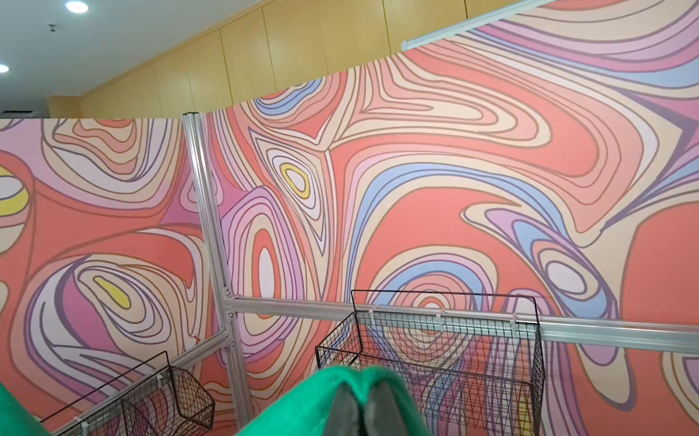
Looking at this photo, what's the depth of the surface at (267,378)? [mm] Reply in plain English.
The surface at (267,378) appears at a camera distance of 1089 millimetres.
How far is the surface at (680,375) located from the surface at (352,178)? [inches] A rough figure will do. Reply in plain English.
The distance from the surface at (680,375) to the surface at (352,178) is 25 inches.
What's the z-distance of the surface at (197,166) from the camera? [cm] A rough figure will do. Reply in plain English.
In camera coordinates, the surface at (197,166) has a depth of 103 centimetres.
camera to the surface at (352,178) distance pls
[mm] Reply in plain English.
The surface at (352,178) lies at roughly 843 millimetres from the camera.
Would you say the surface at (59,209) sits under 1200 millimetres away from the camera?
Yes
